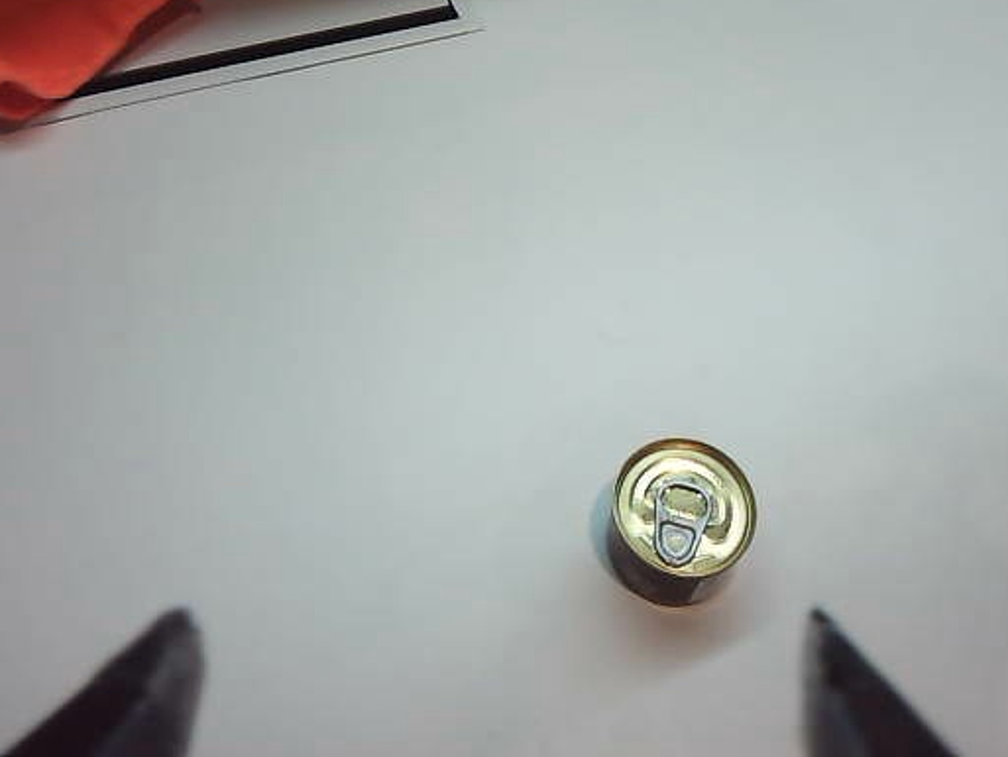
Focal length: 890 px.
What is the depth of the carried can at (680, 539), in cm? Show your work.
True span ≈ 6.1 cm
Endpoints: (673, 603), (691, 441)
Span in the image = √((691 − 673)² + (603 − 441)²) = 163 px
Distance from the camera = focal length × true span / span in the image = 890 × 6.1 / 163 = 33.3 cm
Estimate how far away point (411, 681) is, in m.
0.33
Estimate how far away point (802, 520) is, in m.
0.37
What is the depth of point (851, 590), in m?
0.36
